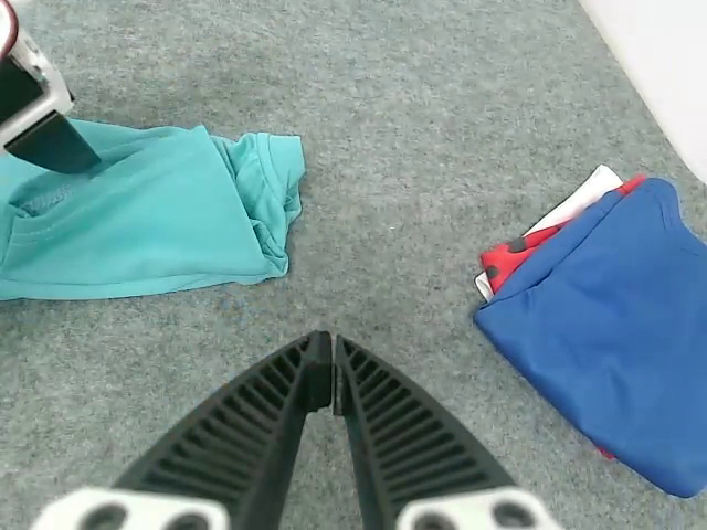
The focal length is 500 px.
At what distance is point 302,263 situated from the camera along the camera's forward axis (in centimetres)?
31.3

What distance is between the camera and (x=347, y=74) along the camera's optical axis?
402mm

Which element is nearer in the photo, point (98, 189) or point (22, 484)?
point (22, 484)

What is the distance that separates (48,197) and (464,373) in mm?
258

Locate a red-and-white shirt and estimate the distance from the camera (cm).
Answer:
(503, 263), 32.6 cm

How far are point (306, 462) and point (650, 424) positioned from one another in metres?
0.190

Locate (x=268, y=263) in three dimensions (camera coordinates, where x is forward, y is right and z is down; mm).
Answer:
(297, -57, -1)

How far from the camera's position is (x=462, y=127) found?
1.341ft

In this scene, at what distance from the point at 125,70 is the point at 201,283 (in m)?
0.172

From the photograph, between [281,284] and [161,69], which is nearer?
[281,284]

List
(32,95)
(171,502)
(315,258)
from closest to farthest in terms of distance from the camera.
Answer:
(171,502), (32,95), (315,258)

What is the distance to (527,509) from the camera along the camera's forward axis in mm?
75

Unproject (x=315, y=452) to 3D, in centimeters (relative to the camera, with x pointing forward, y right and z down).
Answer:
(26.5, -2.6, 9.9)

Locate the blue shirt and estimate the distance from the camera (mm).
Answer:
(608, 330), 303 mm

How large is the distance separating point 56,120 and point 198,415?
0.160 m

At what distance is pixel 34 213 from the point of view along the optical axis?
266 millimetres

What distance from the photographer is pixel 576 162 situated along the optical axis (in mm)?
426

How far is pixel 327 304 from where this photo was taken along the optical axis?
1.002ft

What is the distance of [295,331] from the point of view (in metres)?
0.292
